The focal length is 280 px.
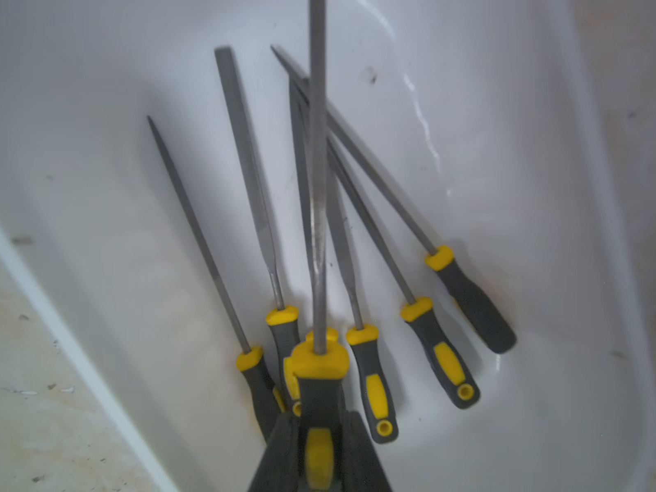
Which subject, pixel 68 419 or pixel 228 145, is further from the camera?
pixel 68 419

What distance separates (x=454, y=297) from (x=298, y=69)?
0.409 ft

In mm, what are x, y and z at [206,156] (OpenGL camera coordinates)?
(-58, 40, -131)

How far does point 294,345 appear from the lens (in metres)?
0.138

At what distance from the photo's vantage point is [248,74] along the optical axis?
0.126 metres

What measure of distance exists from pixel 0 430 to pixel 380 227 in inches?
9.77

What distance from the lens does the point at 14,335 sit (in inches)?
5.77

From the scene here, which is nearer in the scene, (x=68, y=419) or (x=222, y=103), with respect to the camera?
(x=222, y=103)

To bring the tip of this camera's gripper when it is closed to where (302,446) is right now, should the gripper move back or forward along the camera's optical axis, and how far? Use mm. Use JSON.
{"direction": "back", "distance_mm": 20}

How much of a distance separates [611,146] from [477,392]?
13.4 cm

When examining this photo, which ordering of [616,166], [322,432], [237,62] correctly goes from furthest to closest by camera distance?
[616,166], [237,62], [322,432]

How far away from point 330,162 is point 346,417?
10.0 centimetres

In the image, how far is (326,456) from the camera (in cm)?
7.2

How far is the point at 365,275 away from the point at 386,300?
0.017 meters

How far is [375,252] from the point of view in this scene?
14.1 cm

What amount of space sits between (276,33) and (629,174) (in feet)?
0.613

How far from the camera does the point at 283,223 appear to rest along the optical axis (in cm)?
13.9

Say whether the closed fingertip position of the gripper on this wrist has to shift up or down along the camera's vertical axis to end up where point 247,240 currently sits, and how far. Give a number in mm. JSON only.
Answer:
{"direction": "up", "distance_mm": 56}

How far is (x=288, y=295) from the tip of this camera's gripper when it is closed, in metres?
0.061

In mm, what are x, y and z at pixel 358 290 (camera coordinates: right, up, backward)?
(16, -22, -144)

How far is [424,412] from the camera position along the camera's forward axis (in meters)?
0.153

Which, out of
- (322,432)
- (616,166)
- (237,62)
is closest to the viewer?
(322,432)

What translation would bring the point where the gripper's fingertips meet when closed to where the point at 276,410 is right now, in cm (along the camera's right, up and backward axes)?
(-2.4, -2.4, -4.4)

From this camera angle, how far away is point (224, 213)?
5.34 inches

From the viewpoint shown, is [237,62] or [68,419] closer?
[237,62]

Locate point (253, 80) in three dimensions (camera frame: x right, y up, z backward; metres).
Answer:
(-0.034, 0.070, -0.127)

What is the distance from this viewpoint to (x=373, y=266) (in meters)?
0.142
